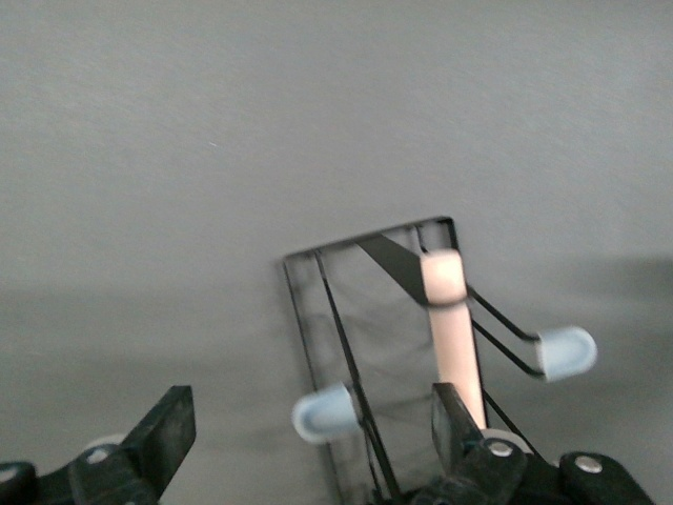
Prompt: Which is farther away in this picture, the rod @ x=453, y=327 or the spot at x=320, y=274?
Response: The spot at x=320, y=274, I'd say.

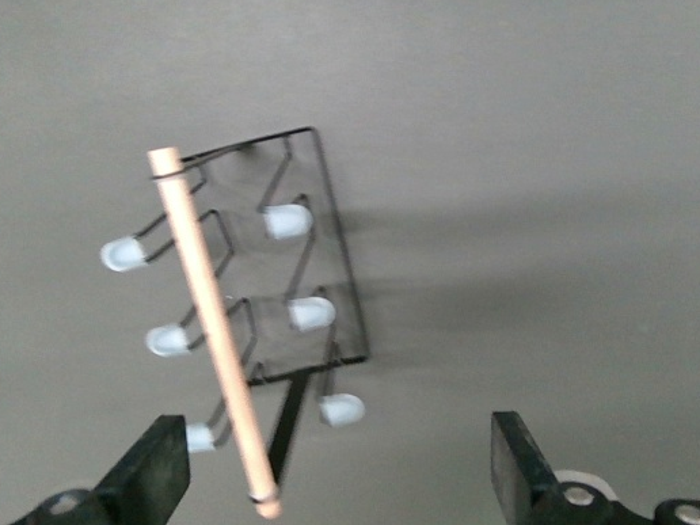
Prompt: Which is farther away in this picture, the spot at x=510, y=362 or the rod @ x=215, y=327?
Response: The spot at x=510, y=362, I'd say.

